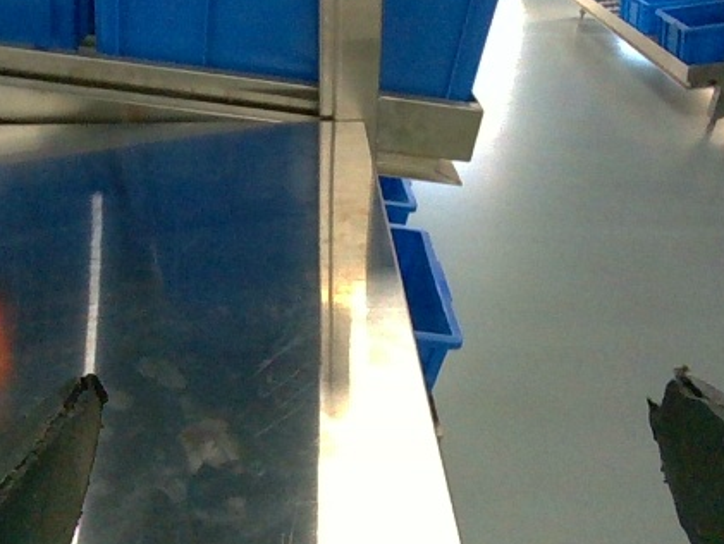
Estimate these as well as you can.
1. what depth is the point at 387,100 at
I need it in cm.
80.9cm
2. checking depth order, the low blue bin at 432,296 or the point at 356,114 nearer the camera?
The point at 356,114
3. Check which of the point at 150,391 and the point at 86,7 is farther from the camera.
The point at 86,7
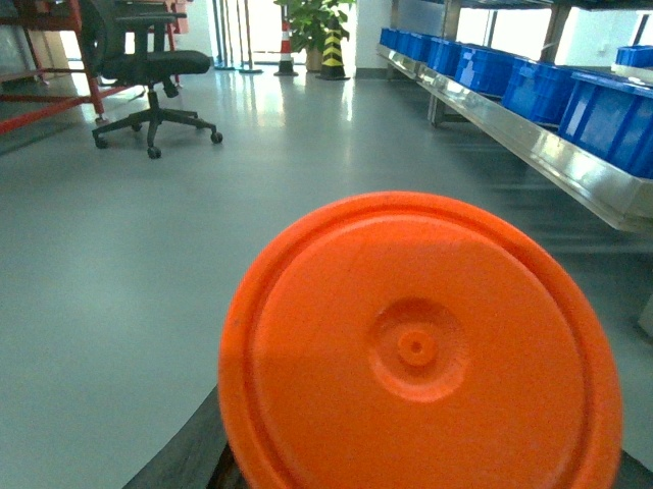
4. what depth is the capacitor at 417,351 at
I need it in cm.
6.7cm
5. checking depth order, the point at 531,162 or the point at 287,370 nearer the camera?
The point at 287,370
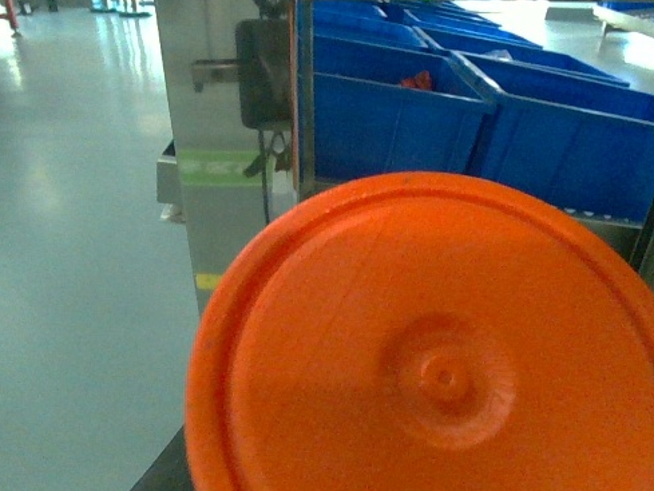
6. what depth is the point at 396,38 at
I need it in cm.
146.0cm
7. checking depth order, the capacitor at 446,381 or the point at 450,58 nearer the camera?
The capacitor at 446,381
